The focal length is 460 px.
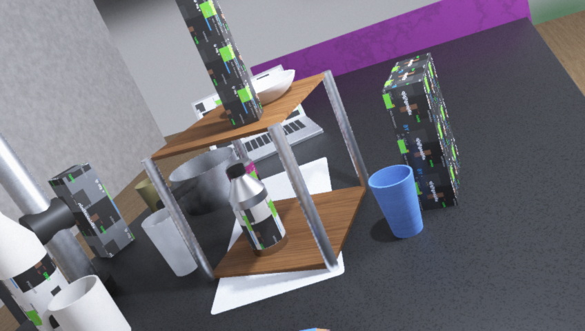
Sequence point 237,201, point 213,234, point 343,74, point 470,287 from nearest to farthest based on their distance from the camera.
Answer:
point 470,287
point 237,201
point 213,234
point 343,74

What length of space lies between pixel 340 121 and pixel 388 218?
8.56 inches

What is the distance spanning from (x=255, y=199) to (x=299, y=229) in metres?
0.119

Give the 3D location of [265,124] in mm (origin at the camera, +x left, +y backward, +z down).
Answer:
(36, -614, -55)

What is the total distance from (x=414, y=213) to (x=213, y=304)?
336mm

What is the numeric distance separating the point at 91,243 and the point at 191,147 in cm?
54.3

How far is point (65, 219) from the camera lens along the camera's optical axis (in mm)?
815

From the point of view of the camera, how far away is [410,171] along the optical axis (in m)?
0.649

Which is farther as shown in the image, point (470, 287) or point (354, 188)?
point (354, 188)

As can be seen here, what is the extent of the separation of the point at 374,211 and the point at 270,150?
0.545m

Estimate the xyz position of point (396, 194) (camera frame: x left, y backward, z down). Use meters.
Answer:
(-0.145, -0.638, 0.041)

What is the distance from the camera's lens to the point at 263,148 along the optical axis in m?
1.311

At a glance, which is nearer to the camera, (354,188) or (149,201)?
(354,188)

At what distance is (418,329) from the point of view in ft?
1.667

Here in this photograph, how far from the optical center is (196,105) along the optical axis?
4.878 feet

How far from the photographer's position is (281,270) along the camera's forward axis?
28.01 inches

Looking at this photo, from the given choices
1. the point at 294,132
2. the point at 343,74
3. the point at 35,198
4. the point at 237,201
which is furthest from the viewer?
the point at 343,74

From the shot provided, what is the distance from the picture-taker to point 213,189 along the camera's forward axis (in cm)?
103.3

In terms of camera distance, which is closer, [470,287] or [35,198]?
[470,287]

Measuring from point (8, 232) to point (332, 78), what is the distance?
0.572 m

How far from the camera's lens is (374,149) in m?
1.026

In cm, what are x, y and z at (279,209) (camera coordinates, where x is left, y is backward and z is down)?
(2.7, -91.1, 8.9)

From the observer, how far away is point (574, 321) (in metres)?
0.443
